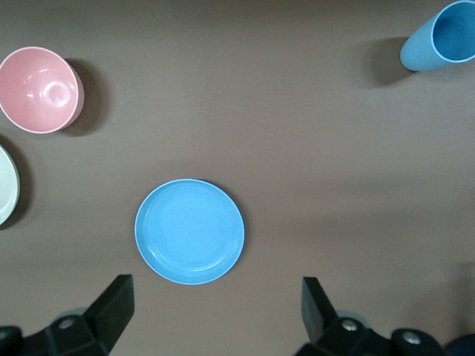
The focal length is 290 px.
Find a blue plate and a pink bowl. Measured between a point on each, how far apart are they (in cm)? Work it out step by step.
Blue plate: at (188, 222), depth ≈ 53.6 cm
Pink bowl: at (41, 90), depth ≈ 49.9 cm
Difference across the image ≈ 34.6 cm
Depth difference = 53.6 − 49.9 = 3.7 cm
Distance = √(difference across the image² + depth difference²) = √(34.6² + 3.7²) = 34.8 cm
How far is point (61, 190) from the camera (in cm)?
53.8
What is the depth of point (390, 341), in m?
0.100
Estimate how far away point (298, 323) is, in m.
0.563
